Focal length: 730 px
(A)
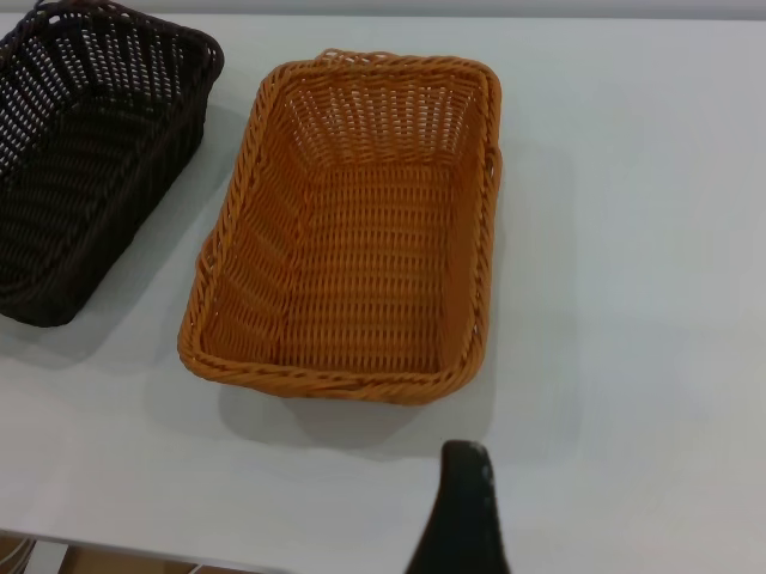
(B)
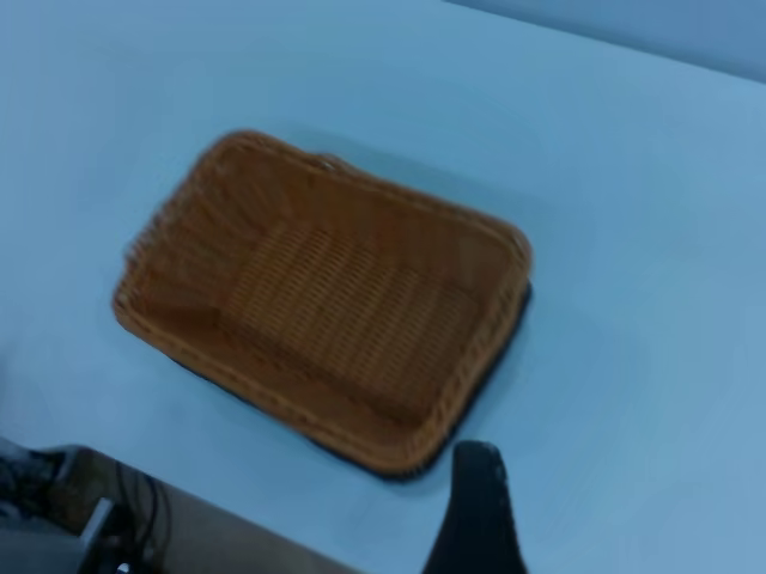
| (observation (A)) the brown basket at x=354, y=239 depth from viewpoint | 571 mm |
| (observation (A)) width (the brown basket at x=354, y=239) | 188 mm |
